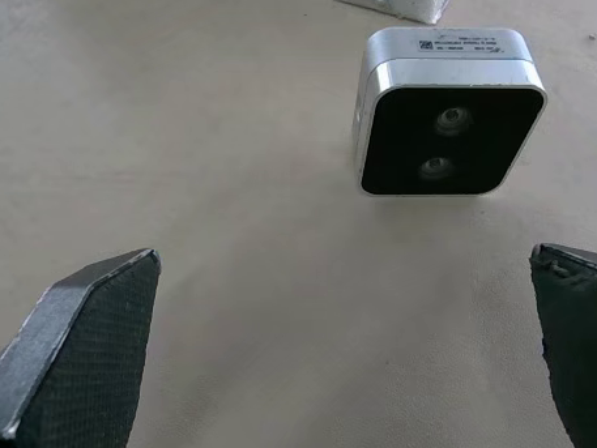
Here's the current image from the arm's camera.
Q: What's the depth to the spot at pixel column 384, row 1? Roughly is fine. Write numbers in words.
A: nineteen centimetres
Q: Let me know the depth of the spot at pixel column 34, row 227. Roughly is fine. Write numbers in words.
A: fourteen centimetres
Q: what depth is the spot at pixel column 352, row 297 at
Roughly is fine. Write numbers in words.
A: thirteen centimetres
